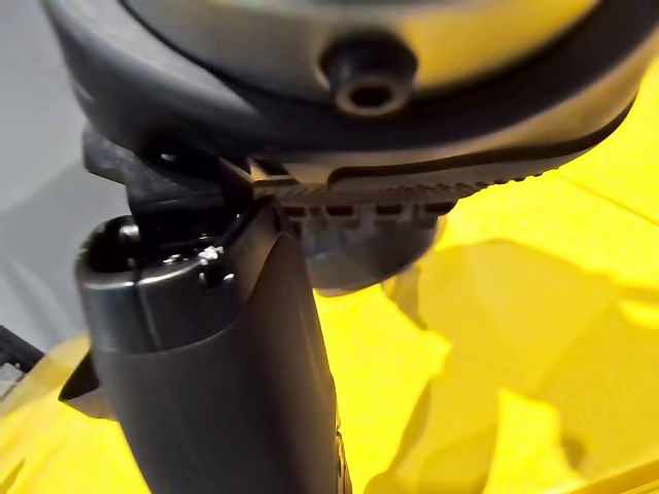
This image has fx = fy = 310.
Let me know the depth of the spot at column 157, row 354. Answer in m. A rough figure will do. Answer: I'd estimate 0.05 metres.
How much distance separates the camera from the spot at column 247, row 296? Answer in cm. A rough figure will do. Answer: Somewhere near 5 centimetres.
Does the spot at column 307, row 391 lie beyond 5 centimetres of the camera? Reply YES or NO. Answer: YES.
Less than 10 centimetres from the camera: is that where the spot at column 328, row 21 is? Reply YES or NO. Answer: YES.
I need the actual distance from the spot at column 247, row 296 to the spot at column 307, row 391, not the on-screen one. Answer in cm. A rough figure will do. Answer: Straight line: 3 centimetres.
